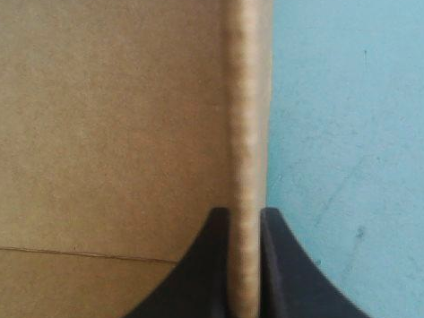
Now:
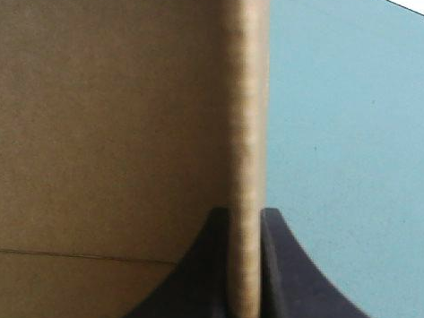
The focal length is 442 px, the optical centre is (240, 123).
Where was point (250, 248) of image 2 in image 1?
moved
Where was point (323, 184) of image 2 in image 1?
[370, 94]
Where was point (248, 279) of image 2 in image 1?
moved
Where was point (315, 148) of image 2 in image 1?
[362, 52]
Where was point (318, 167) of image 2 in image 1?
[366, 73]
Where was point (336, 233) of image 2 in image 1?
[384, 148]
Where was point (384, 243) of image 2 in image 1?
out of view
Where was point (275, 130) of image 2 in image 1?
[314, 34]
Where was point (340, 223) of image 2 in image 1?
[389, 137]
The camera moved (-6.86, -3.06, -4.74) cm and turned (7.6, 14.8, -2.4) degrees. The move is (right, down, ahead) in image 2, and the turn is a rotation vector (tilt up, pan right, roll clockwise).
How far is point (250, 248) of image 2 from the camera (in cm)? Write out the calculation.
In image 1: it moved, so can't triangulate
Depth ≈ 9.5 cm
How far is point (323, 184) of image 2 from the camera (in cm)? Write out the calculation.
In image 1: (370, 94)
Lens distortion: small
Without the rotation = (370, 94) rotated by (-7.6, -14.8, 2.4) degrees = (252, 156)
Shift in x = 252 - 323 = -71 px
Pixels from centre = 252 - 240 = 12 px
Depth = (focal length × move right - pixels from centre × move ahead) / shift = (442 × (-6.86) - 12 × (-4.74)) / (-71) = (-3032.12 - (-56.88)) / (-71) = -2975.24 / (-71) = 41.9 cm
